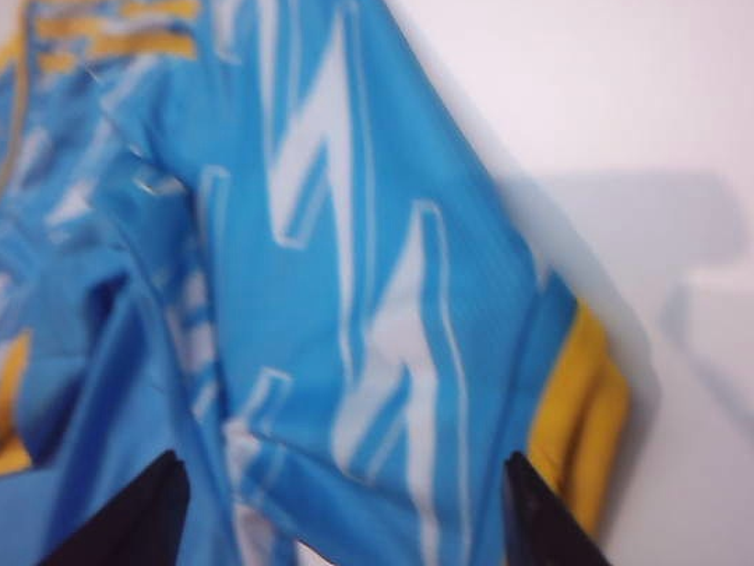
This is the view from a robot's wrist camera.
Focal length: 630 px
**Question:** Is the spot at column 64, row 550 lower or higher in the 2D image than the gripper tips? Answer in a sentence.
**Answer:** In the 2D image, the spot at column 64, row 550 appears lower than the gripper tips.

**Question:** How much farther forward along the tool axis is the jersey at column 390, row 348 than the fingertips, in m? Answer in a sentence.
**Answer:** The remaining forward travel before the fingers are even with the jersey at column 390, row 348 is 0.100 m.

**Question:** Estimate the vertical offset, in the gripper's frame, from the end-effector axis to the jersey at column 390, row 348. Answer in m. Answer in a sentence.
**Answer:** The gripper's vertical error to the jersey at column 390, row 348, expressed in its own frame, is 0.065 m down.

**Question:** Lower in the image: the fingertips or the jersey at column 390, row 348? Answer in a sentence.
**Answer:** In the image, the fingertips appear lower than the jersey at column 390, row 348.

